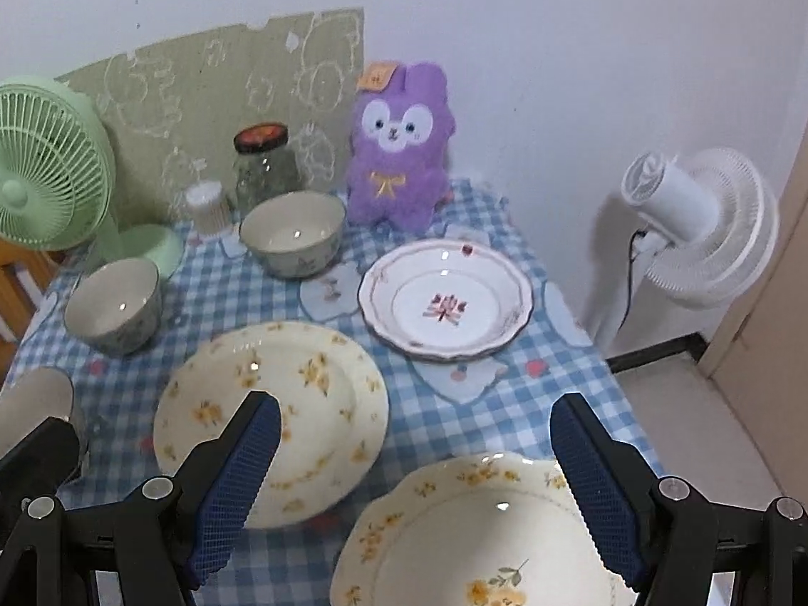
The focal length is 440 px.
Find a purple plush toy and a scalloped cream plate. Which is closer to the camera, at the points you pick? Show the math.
Purple plush toy: at (403, 124), depth ≈ 51.9 cm
Scalloped cream plate: at (474, 600), depth ≈ 24.0 cm
Comparison: 24.0 < 51.9
Closer: scalloped cream plate
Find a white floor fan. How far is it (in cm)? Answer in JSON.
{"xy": [708, 208], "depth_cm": 57.8}
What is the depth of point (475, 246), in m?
0.502
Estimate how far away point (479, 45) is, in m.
0.553
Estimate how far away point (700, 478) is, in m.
0.967
